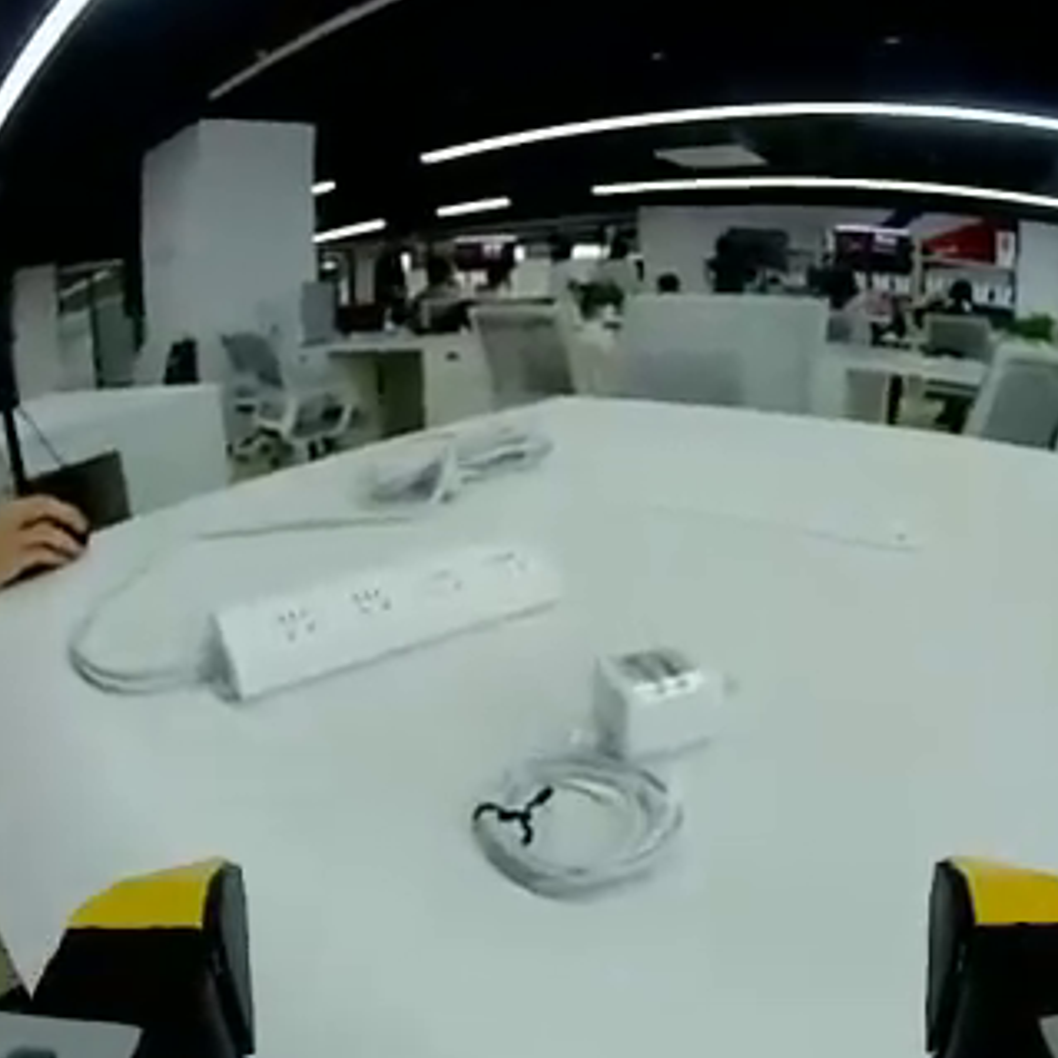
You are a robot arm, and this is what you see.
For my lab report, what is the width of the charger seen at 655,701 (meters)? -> 0.054 metres.
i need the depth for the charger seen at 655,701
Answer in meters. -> 0.281 metres.
